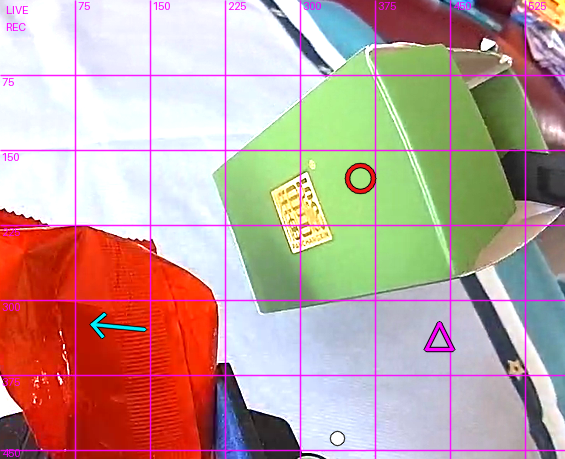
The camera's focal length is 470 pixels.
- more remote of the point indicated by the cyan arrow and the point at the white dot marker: The point at the white dot marker
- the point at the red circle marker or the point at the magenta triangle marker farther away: The point at the magenta triangle marker
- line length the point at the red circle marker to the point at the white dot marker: 5.1 inches
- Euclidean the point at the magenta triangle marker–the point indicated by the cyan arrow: 8.8 inches
